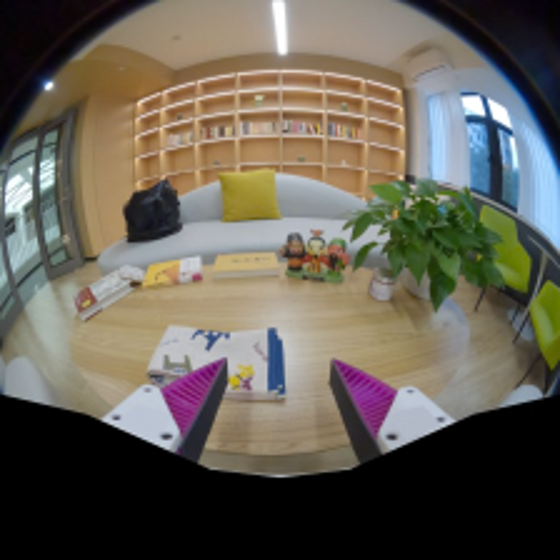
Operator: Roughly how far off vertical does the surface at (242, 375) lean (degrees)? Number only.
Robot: 89
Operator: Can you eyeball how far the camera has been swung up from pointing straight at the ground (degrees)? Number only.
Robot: 60
